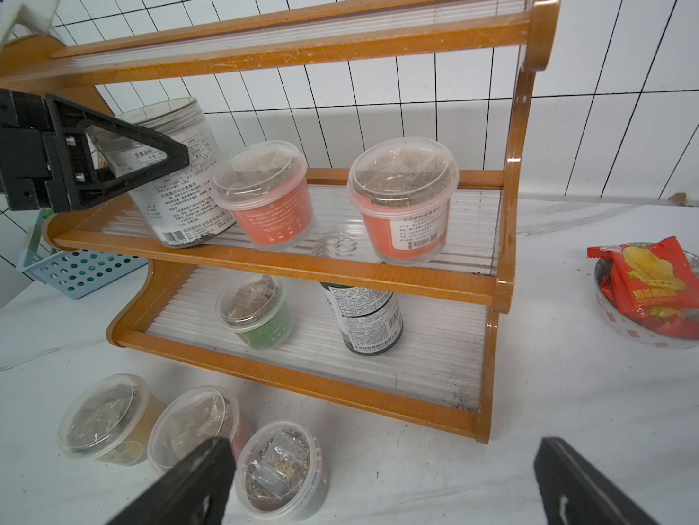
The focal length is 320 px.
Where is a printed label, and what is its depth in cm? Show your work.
Pixel: (417, 232)
Edges: (391, 238), (447, 220)
Apparent size = √((447 - 391)² + (238 - 220)²) = 59 px
Physical size ≈ 4.2 cm
Depth = focal length · physical size / apparent size = 320 · 4.2 / 59 = 22.8 cm
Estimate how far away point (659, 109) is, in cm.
41.7
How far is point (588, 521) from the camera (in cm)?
7.2
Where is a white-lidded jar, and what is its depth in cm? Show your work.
Pixel: (404, 175)
Edges: (384, 142), (437, 253)
Apparent size = √((437 - 384)² + (253 - 142)²) = 123 px
Physical size ≈ 9.1 cm
Depth = focal length · physical size / apparent size = 320 · 9.1 / 123 = 23.7 cm
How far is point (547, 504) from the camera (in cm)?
8.6
